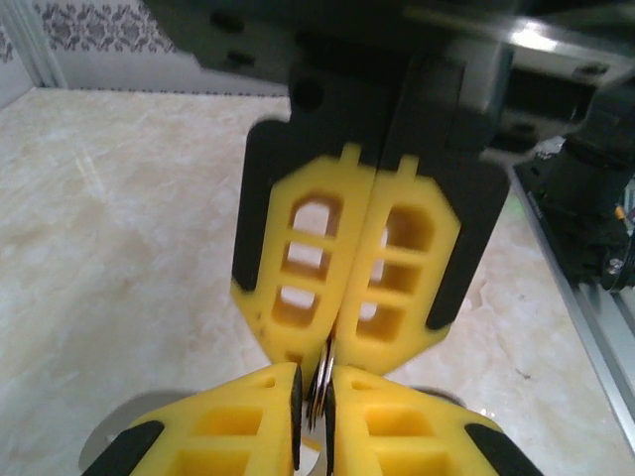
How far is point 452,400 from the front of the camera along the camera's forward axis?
25.2 centimetres

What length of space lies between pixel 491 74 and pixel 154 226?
0.36 m

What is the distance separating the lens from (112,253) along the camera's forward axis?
1.161 ft

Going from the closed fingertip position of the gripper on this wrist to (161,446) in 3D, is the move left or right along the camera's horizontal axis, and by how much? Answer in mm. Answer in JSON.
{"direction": "left", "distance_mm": 23}

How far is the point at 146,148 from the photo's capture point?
0.49 metres

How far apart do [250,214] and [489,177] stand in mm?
48

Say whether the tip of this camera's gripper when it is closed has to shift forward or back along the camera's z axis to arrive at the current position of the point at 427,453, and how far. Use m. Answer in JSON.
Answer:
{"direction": "back", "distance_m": 0.034}

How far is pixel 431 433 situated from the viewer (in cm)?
6.4

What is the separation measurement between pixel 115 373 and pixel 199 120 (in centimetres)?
37.9

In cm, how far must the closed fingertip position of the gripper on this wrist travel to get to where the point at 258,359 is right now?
19.2

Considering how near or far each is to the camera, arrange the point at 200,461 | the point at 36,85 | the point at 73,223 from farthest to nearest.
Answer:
the point at 36,85
the point at 73,223
the point at 200,461

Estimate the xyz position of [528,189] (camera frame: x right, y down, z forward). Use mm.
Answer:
(231, -55, 411)

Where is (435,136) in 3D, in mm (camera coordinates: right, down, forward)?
(23, -20, 73)

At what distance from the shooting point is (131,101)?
1.945 ft

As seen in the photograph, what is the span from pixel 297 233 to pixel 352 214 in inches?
0.48

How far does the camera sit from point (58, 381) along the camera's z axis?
0.866 feet

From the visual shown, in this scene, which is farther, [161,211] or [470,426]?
[161,211]

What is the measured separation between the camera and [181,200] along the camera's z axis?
41.0 cm

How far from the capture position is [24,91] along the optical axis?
25.61 inches

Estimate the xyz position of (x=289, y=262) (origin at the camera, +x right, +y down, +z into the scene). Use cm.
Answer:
(-0.5, 0.5, 8.9)

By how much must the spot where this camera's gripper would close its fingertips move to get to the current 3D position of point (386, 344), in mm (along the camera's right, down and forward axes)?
(17, -10, -3)

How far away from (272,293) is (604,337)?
1.004 ft

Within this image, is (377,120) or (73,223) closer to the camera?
(377,120)

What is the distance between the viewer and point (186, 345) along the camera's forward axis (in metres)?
0.28

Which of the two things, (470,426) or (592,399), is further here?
(592,399)

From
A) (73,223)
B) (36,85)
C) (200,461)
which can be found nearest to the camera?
(200,461)

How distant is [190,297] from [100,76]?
0.57 metres
